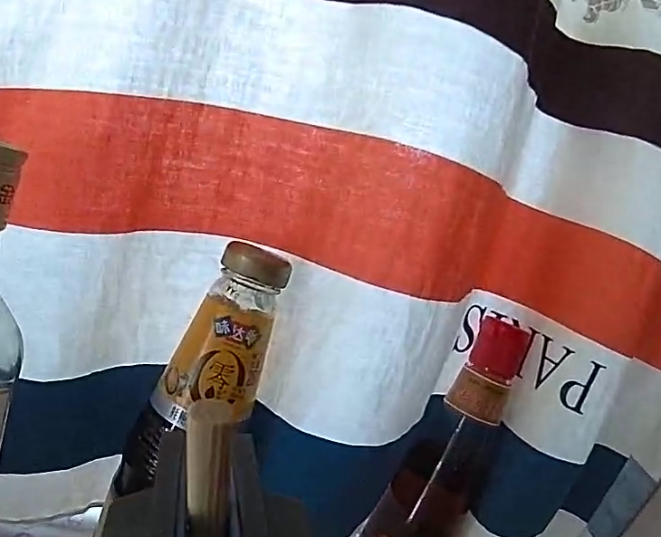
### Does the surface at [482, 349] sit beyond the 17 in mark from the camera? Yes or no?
No.

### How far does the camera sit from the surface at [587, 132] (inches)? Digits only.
13.6

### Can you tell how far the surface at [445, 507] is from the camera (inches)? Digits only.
13.5

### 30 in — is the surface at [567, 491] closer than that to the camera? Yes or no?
Yes.

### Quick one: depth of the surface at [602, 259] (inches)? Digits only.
12.8

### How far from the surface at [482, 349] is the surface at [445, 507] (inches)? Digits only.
4.2

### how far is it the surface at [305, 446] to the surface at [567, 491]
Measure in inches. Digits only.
8.3

